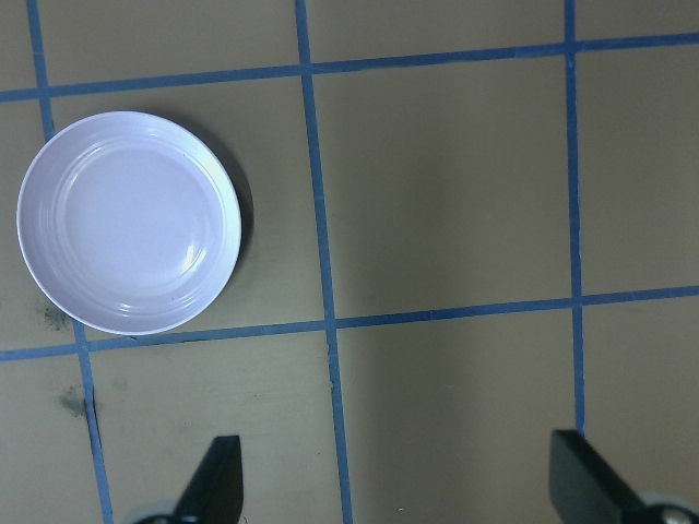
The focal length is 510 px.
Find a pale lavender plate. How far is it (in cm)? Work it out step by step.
Pixel: (128, 223)
Opposite edges: (29, 165), (225, 284)
Size in the image = sqrt((225 - 29)^2 + (284 - 165)^2) = 229 px
True size: about 20.0 cm
Depth = focal length * true size / size in the image = 510 * 20.0 / 229 = 44.5 cm
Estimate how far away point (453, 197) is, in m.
0.480
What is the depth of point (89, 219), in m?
0.471
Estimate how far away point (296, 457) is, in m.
0.507
